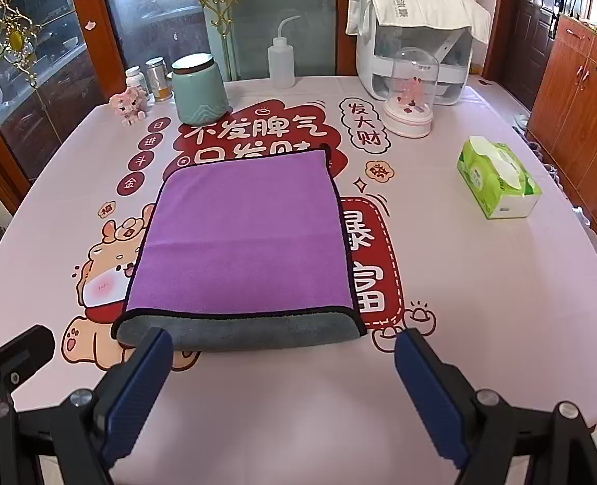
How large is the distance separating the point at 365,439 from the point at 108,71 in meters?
1.015

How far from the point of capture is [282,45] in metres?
0.644

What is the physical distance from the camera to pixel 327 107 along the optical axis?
0.661m

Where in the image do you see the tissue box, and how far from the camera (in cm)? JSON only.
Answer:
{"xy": [498, 185], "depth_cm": 41.6}

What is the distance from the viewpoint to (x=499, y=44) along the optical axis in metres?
2.236

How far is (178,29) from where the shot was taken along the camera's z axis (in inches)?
26.27

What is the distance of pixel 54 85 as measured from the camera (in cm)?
74.7

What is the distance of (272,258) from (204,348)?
0.145m

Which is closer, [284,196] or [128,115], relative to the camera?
[284,196]

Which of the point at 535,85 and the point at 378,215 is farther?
the point at 535,85

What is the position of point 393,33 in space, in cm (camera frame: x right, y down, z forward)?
(20.4, -43.9, 54.6)

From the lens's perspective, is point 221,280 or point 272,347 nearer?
point 272,347

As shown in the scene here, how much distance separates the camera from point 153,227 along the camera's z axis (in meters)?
0.446

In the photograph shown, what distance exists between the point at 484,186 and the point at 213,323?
44.6cm

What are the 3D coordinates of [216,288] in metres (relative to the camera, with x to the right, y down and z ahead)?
(-0.101, 0.057, 0.383)

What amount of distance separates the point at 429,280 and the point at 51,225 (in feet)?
2.096

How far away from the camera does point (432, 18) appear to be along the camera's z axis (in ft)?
1.591

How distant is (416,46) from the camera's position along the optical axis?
56.9 centimetres
